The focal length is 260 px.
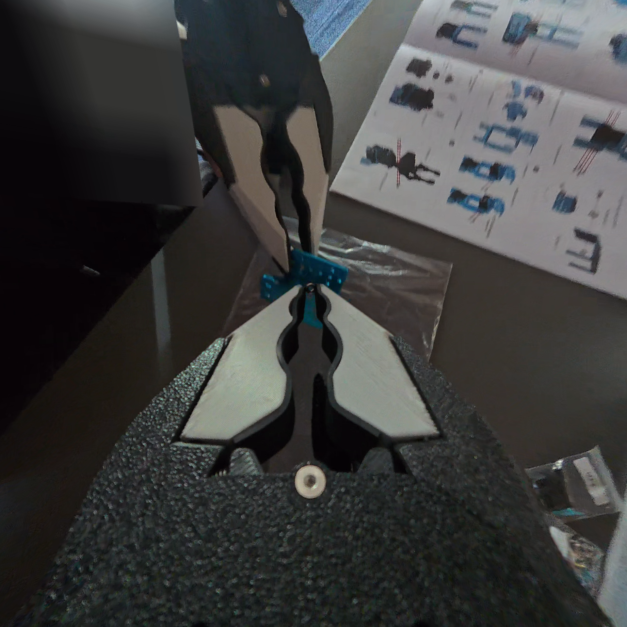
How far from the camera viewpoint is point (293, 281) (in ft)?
0.629

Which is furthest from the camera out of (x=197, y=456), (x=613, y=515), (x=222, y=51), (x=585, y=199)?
(x=585, y=199)

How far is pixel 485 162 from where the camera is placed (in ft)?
0.870

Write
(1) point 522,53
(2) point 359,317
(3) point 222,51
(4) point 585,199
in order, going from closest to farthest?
(2) point 359,317 → (3) point 222,51 → (4) point 585,199 → (1) point 522,53

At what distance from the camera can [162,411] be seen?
69mm

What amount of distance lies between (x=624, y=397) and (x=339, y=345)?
10.72 inches

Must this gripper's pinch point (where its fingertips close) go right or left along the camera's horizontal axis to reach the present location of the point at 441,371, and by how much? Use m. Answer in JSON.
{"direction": "right", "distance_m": 0.108}

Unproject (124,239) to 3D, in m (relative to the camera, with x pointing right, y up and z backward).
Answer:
(-0.177, 0.069, -0.247)

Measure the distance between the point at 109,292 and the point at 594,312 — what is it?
43.2cm

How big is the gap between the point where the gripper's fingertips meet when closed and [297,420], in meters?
0.118

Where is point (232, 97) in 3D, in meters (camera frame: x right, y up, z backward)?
(-0.048, 0.128, -0.156)

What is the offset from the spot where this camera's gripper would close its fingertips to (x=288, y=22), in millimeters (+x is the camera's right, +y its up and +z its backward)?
(-14, 159, -5)

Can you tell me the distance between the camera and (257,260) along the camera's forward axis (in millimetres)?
248

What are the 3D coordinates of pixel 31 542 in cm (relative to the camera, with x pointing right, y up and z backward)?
(-20.9, -17.1, -19.6)

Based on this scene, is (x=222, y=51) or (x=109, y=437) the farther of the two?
(x=109, y=437)

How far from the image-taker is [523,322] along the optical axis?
22.7 cm

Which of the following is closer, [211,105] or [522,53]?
[211,105]

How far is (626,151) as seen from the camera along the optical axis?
10.17 inches

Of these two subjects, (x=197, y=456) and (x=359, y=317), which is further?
(x=359, y=317)

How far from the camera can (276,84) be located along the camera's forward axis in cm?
15.9

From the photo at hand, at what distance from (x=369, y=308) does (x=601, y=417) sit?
0.198 meters

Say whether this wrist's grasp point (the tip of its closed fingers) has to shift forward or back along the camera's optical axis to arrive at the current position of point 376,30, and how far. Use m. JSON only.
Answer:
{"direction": "forward", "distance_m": 0.161}

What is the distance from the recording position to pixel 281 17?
15.5cm

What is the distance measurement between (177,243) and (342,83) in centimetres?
25.5

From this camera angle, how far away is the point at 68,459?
20.9cm

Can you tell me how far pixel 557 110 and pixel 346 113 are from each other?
0.217m
